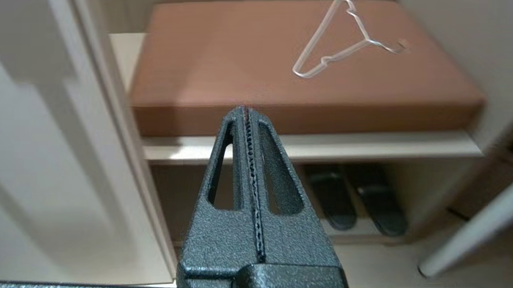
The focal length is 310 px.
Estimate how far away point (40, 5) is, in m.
0.277
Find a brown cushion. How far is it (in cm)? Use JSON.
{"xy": [242, 57], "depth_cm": 65.9}
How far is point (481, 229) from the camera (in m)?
0.627
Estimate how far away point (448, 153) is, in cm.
59.2
